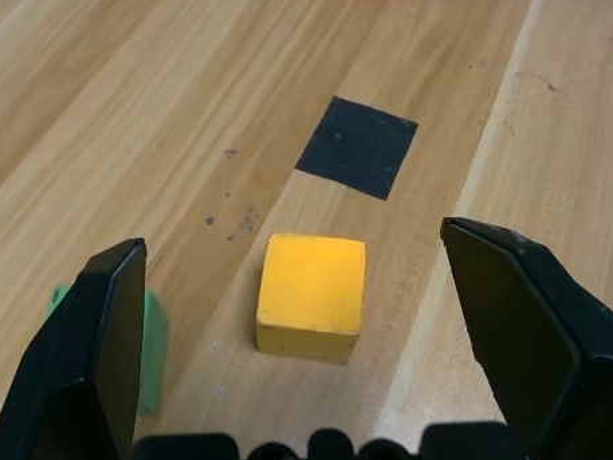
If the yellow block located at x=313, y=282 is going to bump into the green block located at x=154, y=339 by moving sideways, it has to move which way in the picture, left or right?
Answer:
left
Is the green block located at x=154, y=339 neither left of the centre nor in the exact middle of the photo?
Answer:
no
